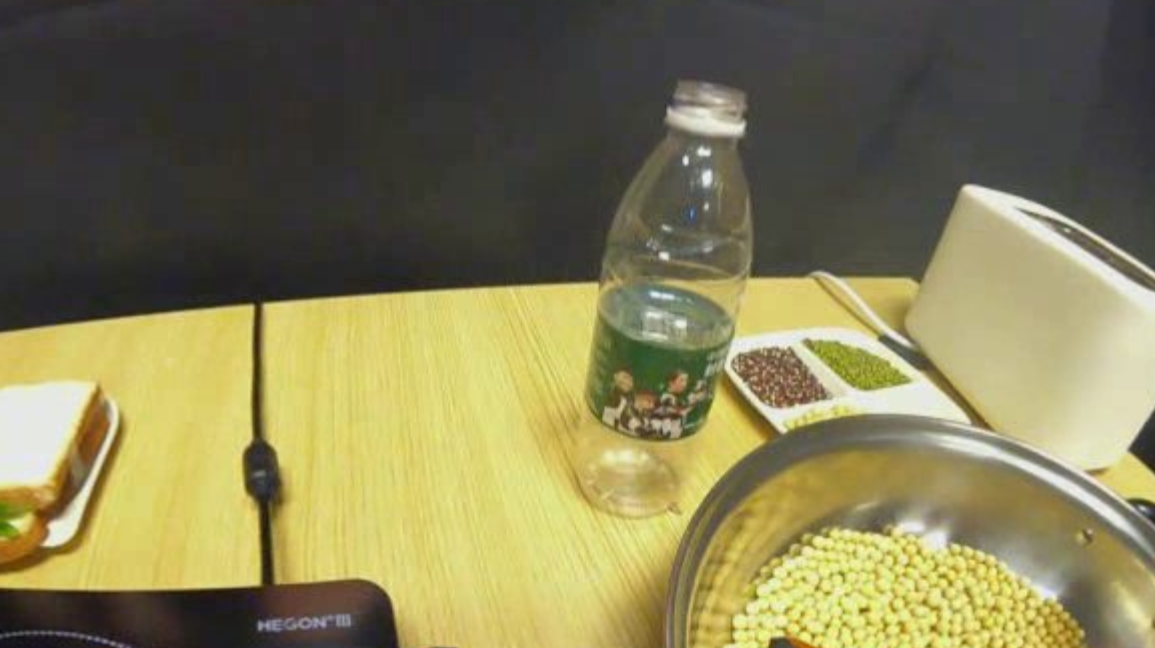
The real width of the bottle @ [675, 267] is roughly 4.9 cm.
The bottle @ [675, 267] has a depth from the camera of 19.9 cm.
